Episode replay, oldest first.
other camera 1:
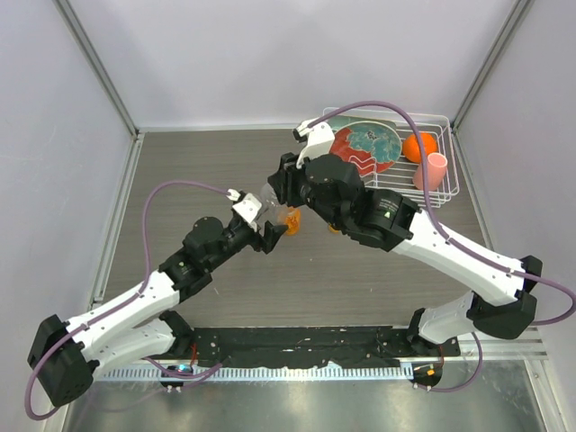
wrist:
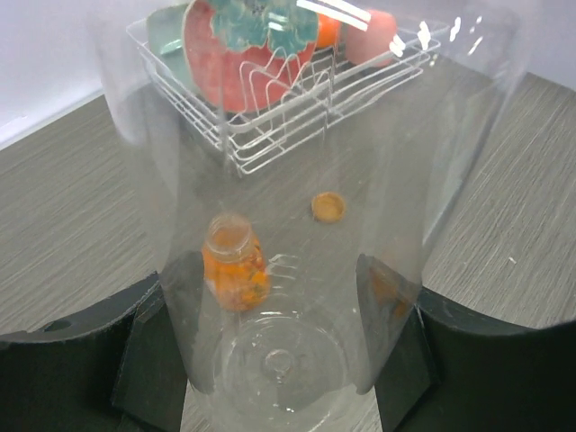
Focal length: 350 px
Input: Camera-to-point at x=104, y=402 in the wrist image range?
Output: 6.7 cm
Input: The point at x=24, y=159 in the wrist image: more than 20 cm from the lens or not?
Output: Yes
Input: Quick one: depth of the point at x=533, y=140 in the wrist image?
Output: 49.7 cm
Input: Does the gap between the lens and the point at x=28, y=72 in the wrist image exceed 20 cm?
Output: Yes
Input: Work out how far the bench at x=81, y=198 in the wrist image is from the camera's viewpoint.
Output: 45.1 cm
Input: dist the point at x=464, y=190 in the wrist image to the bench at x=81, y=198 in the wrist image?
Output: 49.1 cm
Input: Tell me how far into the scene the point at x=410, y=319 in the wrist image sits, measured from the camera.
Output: 8.7 cm
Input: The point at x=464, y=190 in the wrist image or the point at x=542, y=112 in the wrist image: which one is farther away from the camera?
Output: The point at x=542, y=112 in the wrist image
